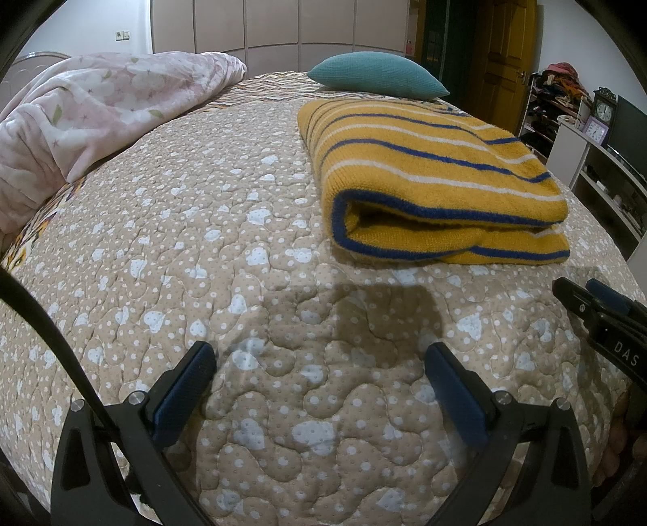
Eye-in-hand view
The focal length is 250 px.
- depth diff the surface at (x=460, y=106) - the surface at (x=193, y=200): 2.128 meters
- the surface at (x=460, y=106) to the surface at (x=191, y=371) dist: 3.641 meters
- farther one between the surface at (x=341, y=297) and the surface at (x=191, y=371): the surface at (x=341, y=297)
